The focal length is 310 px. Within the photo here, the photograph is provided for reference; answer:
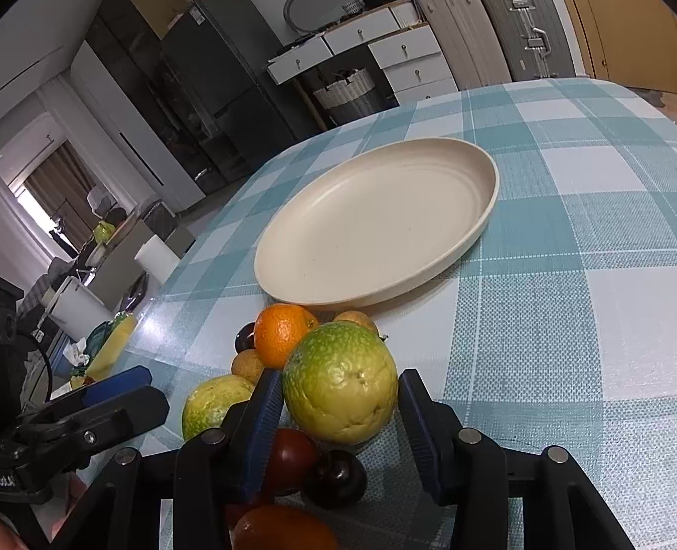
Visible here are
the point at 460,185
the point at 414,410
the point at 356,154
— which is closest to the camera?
the point at 414,410

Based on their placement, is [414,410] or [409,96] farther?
[409,96]

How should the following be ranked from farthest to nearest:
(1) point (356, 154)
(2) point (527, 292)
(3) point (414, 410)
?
(1) point (356, 154) → (2) point (527, 292) → (3) point (414, 410)

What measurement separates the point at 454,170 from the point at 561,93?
309mm

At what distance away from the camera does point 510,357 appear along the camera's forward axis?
129mm

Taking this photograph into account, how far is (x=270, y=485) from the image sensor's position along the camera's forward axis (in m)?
0.108

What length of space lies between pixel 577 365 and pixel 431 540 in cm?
10.2

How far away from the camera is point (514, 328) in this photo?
138mm

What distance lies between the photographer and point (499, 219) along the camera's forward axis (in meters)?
0.194

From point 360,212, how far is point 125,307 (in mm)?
880

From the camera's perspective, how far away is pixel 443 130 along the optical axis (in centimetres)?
35.3

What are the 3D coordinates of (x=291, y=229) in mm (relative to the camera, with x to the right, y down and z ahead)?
(-45, -44, 293)

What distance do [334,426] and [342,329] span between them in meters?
0.038

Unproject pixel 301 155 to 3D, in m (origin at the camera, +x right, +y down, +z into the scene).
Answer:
(-0.069, -0.225, 0.546)

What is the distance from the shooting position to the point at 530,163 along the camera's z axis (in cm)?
22.5

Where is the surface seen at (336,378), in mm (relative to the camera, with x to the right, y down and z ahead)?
(-1, 36, 104)

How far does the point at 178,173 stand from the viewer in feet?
9.512

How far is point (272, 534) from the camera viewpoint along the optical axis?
0.079 meters

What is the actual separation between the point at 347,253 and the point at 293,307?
8.9 cm

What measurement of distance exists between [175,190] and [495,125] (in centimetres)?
350.8

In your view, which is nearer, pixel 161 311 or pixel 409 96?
pixel 161 311

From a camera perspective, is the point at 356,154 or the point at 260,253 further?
the point at 356,154

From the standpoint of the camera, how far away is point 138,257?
583 mm
